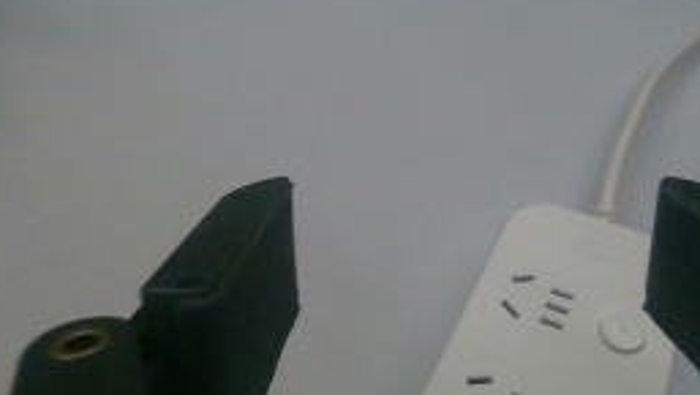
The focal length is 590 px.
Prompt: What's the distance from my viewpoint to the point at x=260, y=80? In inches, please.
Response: Roughly 13.5 inches.

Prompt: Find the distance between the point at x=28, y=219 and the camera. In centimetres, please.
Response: It's about 28.0 centimetres away.

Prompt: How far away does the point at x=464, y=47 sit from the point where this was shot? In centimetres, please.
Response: Maybe 35.4 centimetres.

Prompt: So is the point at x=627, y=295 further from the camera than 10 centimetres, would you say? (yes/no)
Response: yes

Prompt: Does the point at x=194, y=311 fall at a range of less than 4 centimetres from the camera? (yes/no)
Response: no

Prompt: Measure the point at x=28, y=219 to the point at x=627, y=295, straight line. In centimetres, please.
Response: ~25.4 centimetres

